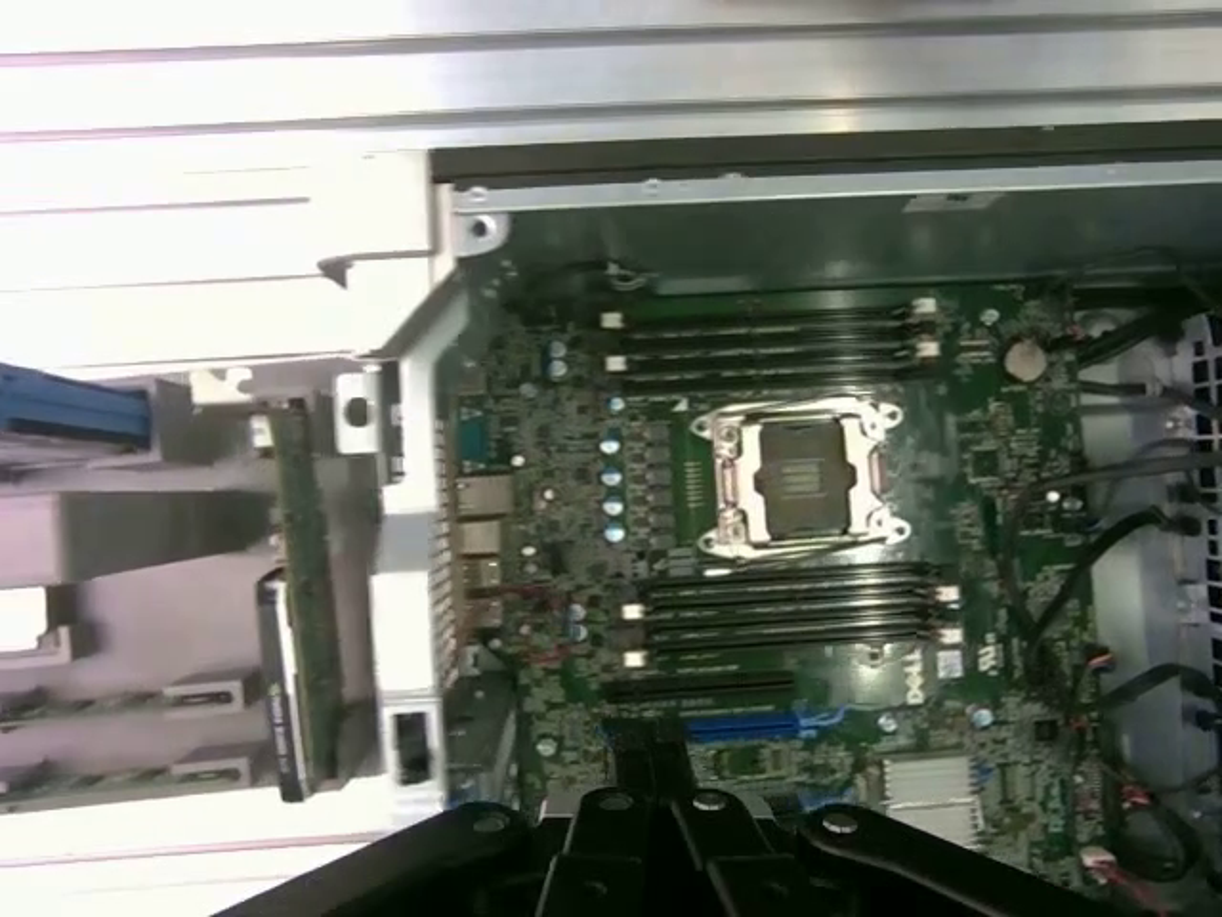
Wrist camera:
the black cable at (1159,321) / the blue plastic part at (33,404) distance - 19.9 inches
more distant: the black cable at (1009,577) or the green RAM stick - the black cable
